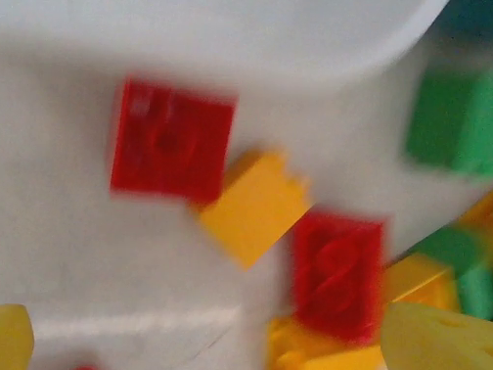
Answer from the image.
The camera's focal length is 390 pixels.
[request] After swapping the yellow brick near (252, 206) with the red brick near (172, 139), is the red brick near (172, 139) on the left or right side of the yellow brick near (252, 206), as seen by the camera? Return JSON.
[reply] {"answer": "right"}
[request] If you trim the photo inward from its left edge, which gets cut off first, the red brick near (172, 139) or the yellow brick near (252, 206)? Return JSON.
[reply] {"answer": "the red brick"}
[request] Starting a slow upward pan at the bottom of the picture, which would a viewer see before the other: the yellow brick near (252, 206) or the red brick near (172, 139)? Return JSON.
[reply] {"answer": "the yellow brick"}
